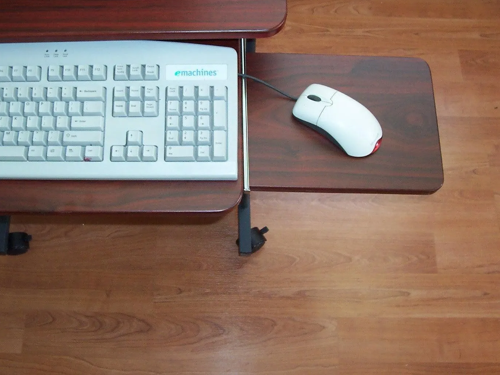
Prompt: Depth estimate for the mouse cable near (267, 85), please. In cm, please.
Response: 93.7 cm.

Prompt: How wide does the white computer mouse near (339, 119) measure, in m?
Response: 0.057 m.

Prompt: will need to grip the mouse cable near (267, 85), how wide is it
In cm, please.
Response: 0.4 cm.

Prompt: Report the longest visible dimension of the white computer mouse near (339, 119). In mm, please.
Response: 115 mm.

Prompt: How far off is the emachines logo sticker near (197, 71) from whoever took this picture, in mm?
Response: 889 mm.

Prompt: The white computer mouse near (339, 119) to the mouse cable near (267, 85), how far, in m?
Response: 0.111 m.

